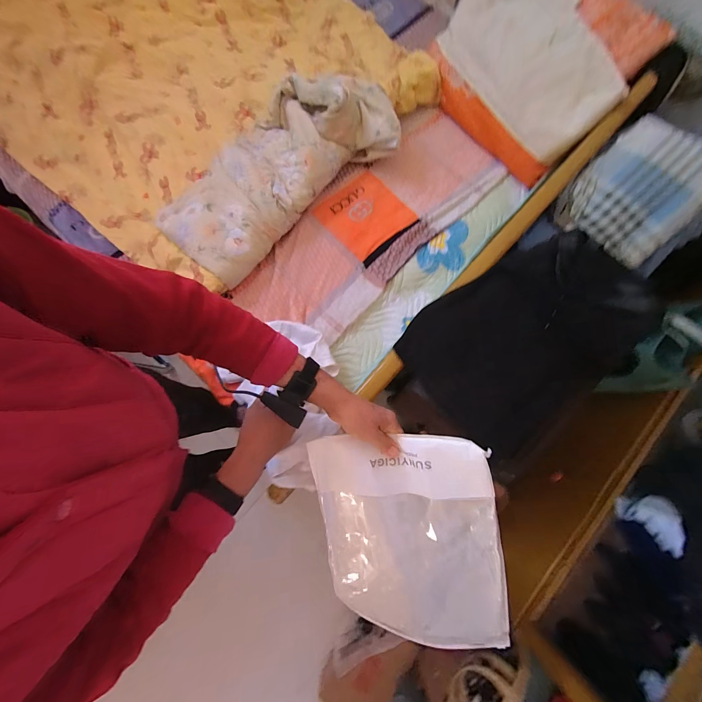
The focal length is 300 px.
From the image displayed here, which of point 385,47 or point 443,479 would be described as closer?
point 443,479

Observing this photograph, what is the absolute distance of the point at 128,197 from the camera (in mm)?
890

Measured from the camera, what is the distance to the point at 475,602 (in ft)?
1.549

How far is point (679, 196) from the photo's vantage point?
2.328 feet

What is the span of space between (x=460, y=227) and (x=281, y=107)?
0.637 metres

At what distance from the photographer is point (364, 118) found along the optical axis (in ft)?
2.809

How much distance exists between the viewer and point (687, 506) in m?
0.709

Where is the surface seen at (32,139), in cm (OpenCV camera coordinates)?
(-100.8, -66.8, 95.6)

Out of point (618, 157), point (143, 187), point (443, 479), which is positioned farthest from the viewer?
point (143, 187)

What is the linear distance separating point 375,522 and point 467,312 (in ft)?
1.461

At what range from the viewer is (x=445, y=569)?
479 mm

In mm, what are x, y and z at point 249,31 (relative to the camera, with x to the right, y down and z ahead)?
(-343, -1074, 1017)

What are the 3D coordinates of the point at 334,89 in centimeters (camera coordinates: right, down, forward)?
(-4.5, -69.1, 79.9)

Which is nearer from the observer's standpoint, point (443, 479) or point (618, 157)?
point (443, 479)

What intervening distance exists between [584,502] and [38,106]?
6.878 feet

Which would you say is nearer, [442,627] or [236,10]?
[442,627]

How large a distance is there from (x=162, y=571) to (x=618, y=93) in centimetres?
128.8

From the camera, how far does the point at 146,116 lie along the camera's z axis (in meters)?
0.945

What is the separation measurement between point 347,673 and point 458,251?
145.7cm

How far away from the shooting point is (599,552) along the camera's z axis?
753mm

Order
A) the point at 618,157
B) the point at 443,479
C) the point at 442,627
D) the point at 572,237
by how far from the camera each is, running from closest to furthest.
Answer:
the point at 443,479, the point at 442,627, the point at 572,237, the point at 618,157

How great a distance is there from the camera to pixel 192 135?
3.062 feet

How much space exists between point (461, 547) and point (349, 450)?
22.7 cm
